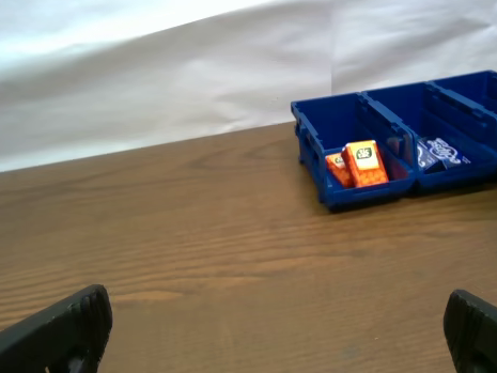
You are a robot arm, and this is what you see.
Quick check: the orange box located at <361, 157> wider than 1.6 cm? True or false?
True

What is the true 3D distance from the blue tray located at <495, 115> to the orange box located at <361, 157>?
14.7 cm

